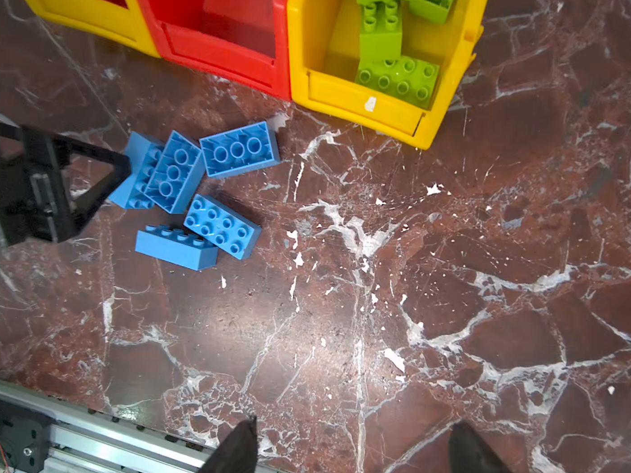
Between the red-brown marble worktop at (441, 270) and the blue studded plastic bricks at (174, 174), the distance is 10 inches.
